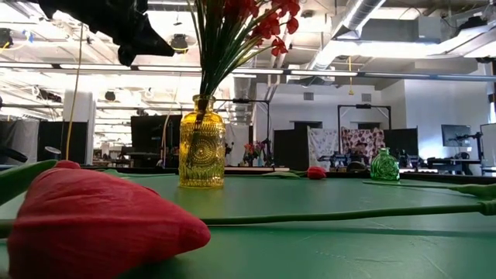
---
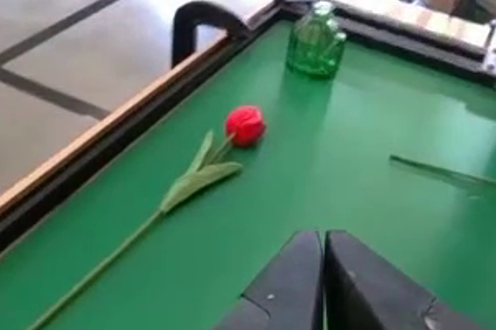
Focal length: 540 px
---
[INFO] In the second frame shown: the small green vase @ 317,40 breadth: 6.4 cm
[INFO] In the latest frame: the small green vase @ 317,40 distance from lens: 62.1 cm
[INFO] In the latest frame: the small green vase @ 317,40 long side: 9.2 cm
